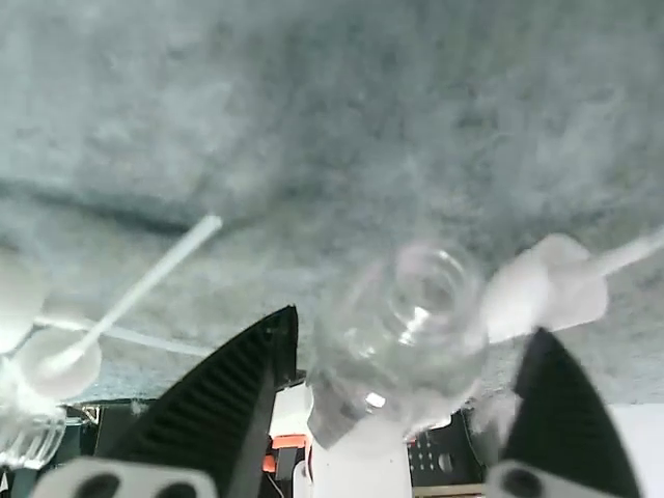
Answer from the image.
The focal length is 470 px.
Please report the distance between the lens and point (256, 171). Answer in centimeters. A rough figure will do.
10 cm.
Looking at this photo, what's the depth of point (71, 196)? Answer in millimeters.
104 mm.
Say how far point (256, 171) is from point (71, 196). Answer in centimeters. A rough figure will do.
4 cm.
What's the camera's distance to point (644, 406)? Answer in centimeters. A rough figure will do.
33 cm.
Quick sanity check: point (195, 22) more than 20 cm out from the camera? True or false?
False.
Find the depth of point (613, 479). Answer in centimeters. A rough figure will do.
8 cm.
